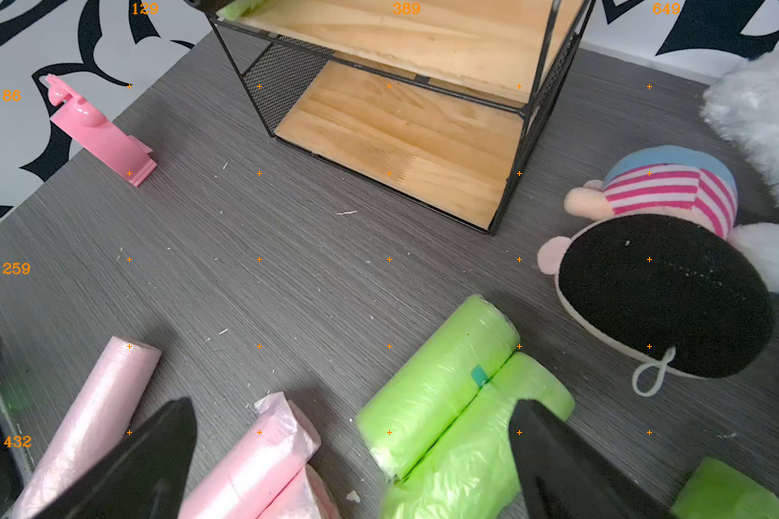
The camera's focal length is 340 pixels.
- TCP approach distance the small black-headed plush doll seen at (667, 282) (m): 0.108
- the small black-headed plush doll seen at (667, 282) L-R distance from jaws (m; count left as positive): -0.185
